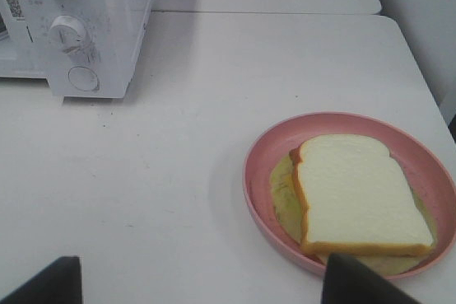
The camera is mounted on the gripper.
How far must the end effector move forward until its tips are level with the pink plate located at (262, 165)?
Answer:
approx. 322 millimeters
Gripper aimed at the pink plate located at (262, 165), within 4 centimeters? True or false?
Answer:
false
